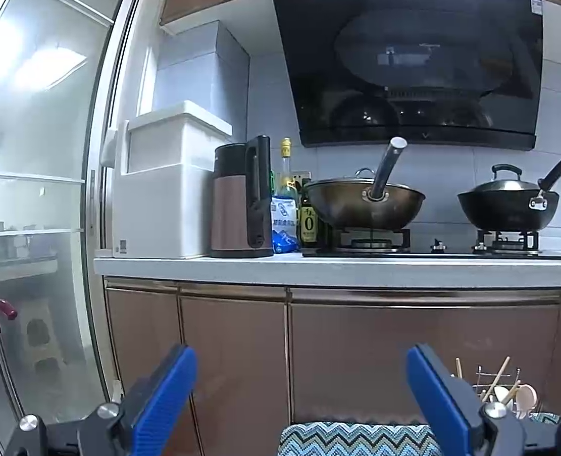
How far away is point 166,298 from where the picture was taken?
67.9 centimetres

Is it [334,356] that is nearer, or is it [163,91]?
[334,356]

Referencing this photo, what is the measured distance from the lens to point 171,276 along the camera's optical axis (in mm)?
665

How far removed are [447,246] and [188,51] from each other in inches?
46.53

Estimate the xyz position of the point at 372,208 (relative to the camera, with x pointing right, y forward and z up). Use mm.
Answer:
(219, 720, 50)

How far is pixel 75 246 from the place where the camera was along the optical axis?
2.890ft

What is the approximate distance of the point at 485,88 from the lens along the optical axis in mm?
675

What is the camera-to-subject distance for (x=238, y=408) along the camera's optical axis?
62.5 cm

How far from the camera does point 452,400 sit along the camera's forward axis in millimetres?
71

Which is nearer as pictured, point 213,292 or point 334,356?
point 334,356

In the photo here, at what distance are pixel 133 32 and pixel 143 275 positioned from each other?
1.01 metres

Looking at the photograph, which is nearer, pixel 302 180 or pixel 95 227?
pixel 95 227

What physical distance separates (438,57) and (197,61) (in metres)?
0.79

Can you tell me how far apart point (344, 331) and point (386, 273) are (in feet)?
0.44

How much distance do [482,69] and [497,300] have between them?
65.7cm

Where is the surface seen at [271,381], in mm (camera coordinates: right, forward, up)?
(-22, 598, -322)

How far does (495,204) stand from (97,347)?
1295 millimetres

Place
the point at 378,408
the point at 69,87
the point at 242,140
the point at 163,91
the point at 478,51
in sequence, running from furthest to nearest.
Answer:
the point at 242,140, the point at 163,91, the point at 69,87, the point at 478,51, the point at 378,408

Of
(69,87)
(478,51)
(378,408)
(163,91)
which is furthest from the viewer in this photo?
(163,91)

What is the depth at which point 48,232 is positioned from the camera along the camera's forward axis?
77.7 cm

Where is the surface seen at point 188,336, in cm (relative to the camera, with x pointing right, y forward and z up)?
(-21.5, 66.1, -24.4)

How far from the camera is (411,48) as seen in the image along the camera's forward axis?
0.73 meters

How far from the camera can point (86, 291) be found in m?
0.89
